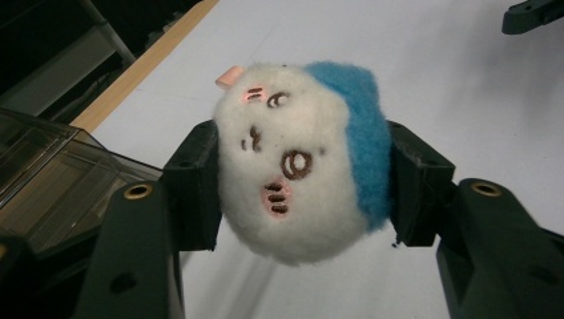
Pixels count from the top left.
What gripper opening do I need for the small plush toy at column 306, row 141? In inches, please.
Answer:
1.9 in
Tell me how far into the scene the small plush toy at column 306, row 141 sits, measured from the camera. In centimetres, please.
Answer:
7.5 cm.
